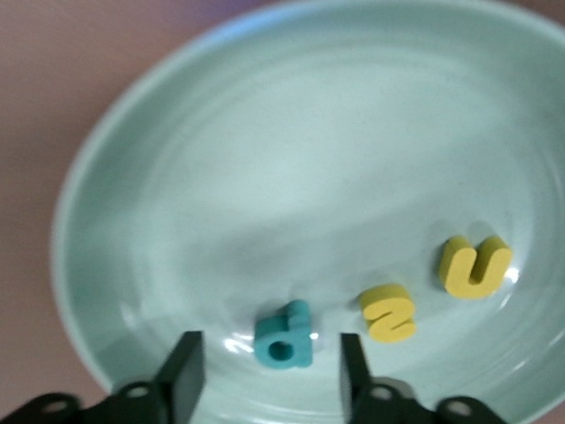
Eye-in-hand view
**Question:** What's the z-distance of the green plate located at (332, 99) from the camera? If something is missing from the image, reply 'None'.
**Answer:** Roughly 128 millimeters.

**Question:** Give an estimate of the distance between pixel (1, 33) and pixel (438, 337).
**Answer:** About 190 millimeters, straight-line.

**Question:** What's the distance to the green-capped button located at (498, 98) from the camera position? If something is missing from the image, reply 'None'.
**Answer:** None

